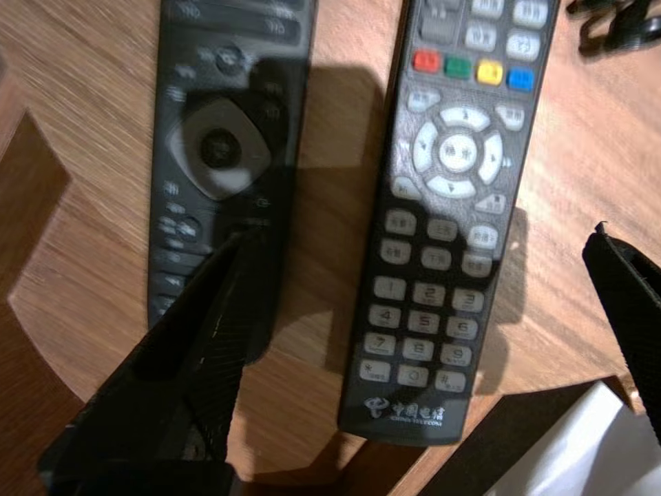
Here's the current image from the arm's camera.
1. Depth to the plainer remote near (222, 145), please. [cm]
14.7 centimeters
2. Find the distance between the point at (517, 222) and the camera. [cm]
16.4 centimeters
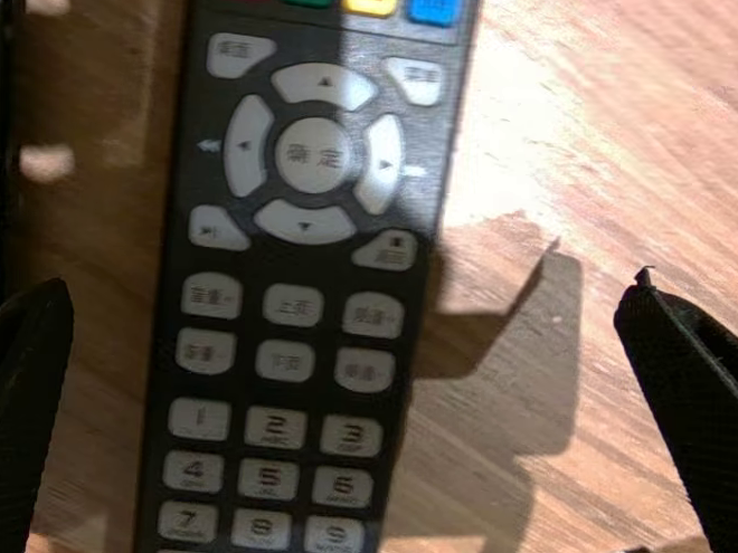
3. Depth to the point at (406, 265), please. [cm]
13.0 centimeters
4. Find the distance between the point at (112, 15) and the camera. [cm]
12.9 centimeters
